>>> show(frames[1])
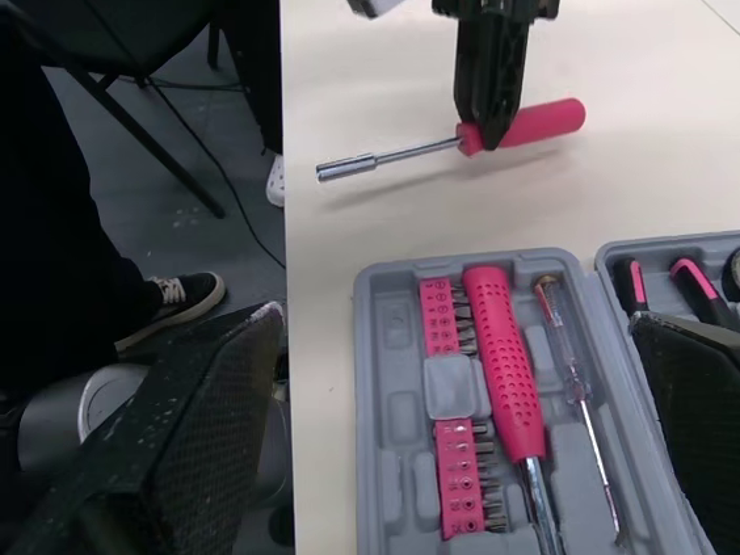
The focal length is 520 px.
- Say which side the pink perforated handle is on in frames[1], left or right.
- right
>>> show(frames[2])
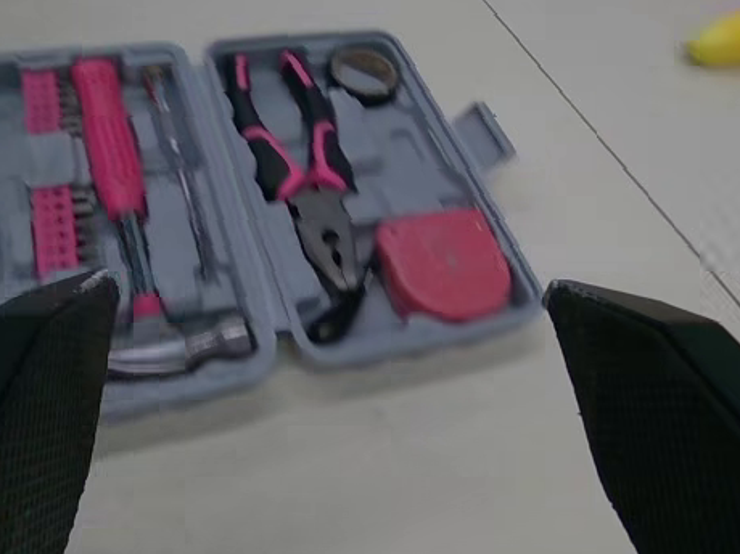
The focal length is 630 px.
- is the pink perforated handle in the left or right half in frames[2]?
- left
